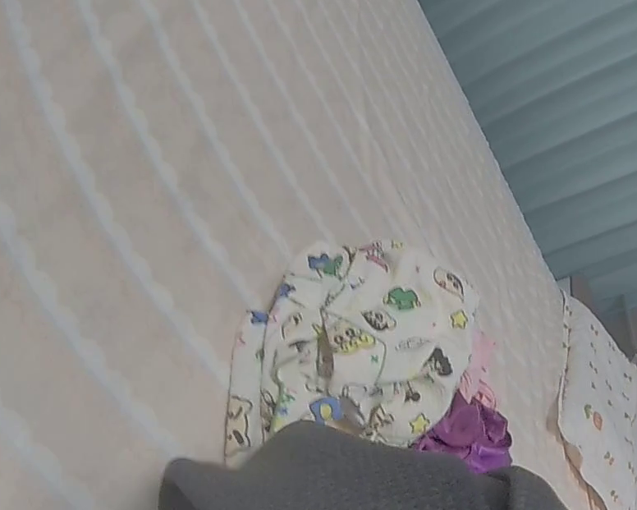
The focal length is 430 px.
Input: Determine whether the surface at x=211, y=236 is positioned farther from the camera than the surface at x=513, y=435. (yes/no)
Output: No
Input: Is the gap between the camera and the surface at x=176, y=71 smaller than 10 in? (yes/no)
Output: No
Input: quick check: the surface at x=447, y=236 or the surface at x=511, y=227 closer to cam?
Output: The surface at x=447, y=236
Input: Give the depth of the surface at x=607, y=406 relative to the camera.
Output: Roughly 37.2 in
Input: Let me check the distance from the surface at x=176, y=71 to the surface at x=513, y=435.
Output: Roughly 30.0 in
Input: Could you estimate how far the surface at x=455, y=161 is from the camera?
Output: Roughly 38.5 in
